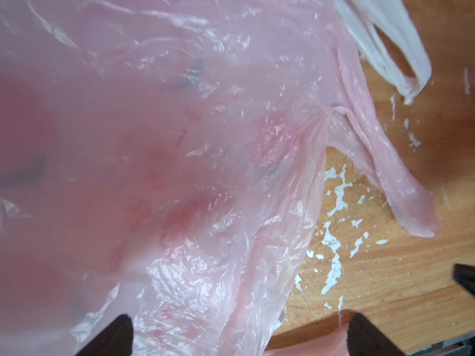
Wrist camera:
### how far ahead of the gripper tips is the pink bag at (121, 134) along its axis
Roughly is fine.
Something like 0.10 m.

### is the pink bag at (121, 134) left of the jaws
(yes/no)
yes

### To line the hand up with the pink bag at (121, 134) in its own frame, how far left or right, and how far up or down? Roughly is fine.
It's 0.08 m to the left and 0.05 m up in the gripper's frame.

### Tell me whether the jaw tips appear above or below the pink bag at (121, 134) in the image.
The jaw tips appear below the pink bag at (121, 134) in the image.

